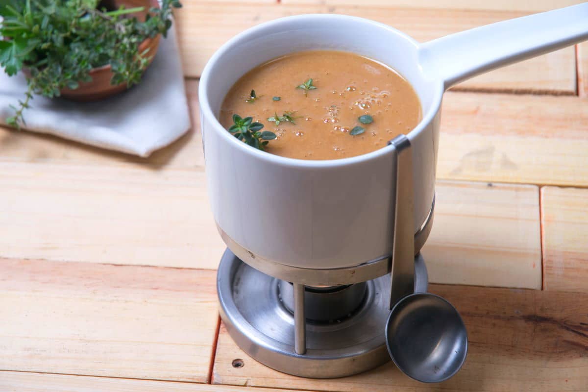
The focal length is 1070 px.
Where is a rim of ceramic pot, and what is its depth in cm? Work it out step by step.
Location: (297, 161)
Opposite edges: (200, 85), (440, 102)
Apparent span = sqrt((440 - 200)**2 + (102 - 85)**2) = 241 px
Real span ~ 13.4 cm
Depth = focal length * real span / apparent span = 1070 * 13.4 / 241 = 59.5 cm
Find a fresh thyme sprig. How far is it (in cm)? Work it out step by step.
Location: (250, 132)
Opposite edges: (232, 121), (268, 141)
Apparent span = sqrt((268 - 232)**2 + (141 - 121)**2) = 41 px
Real span ~ 2.3 cm
Depth = focal length * real span / apparent span = 1070 * 2.3 / 41 = 60.0 cm
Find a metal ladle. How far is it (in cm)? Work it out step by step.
Location: (417, 312)
Opposite edges: (393, 140), (431, 381)
Apparent span = sqrt((431 - 393)**2 + (381 - 140)**2) = 244 px
Real span ~ 15.2 cm
Depth = focal length * real span / apparent span = 1070 * 15.2 / 244 = 66.7 cm
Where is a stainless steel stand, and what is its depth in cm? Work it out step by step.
Location: (325, 297)
Opposite edges: (240, 347), (429, 232)
Apparent span = sqrt((429 - 240)**2 + (347 - 232)**2) = 221 px
Real span ~ 14.4 cm
Depth = focal length * real span / apparent span = 1070 * 14.4 / 221 = 69.7 cm
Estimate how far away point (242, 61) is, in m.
0.652
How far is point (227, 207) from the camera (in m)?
0.622
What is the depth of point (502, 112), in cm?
85.0
